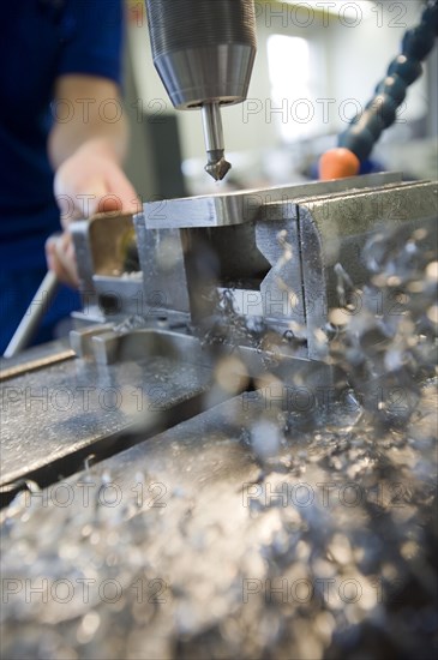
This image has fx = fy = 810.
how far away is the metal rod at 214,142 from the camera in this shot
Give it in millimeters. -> approx. 579 mm
